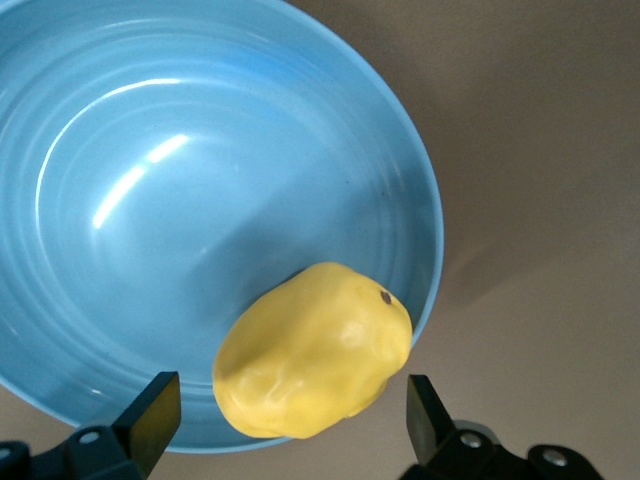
Q1. From the tips of the fingers, how far is it to the plate near (201, 149)? No need to be exact. Say it as you would aloud.
A1. Ten centimetres

